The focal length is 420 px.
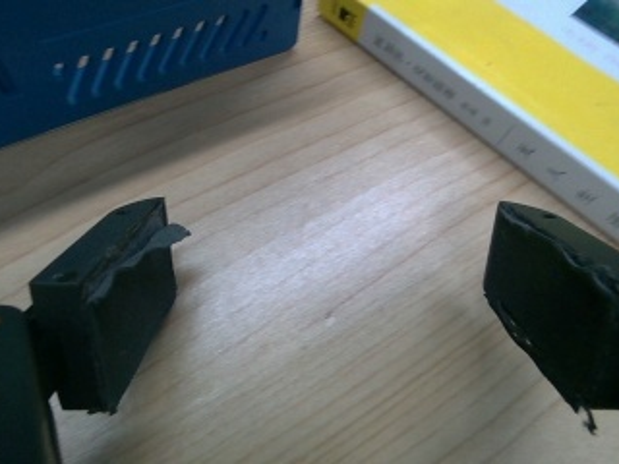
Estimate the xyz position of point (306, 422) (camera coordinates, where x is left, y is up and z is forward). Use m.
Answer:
(0.001, -0.042, 0.092)

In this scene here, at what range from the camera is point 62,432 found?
8.5 cm

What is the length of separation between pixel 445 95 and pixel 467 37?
2.0 centimetres

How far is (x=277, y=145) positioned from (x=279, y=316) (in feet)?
0.169

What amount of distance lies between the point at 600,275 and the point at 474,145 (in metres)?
0.077

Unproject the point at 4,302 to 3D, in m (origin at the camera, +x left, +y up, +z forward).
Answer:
(0.070, -0.016, 0.095)

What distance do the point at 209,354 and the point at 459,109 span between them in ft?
0.343

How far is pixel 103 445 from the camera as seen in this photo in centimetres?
8.6

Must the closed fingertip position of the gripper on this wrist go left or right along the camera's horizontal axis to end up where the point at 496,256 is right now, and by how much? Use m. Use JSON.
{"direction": "right", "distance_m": 0.032}

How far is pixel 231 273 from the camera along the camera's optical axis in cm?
10.5

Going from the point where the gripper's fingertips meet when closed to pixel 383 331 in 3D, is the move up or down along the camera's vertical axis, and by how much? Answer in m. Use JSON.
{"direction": "down", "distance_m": 0.023}

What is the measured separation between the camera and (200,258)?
0.106 meters

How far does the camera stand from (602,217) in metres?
0.121

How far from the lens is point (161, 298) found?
0.085m

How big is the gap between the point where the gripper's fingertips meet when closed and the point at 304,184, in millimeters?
20

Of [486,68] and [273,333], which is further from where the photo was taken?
[486,68]

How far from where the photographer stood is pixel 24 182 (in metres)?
0.109

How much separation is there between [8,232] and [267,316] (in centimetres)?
6.8

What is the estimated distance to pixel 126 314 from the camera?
0.071 meters

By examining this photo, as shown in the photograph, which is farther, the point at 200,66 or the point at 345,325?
the point at 200,66

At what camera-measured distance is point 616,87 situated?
0.132 meters

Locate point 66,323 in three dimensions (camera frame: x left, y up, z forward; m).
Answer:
(0.036, -0.014, 0.061)

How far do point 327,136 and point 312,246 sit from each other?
0.124ft

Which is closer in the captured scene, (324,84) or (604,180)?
(604,180)

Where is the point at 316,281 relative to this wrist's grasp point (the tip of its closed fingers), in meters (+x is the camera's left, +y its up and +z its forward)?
(0.007, -0.011, -0.004)
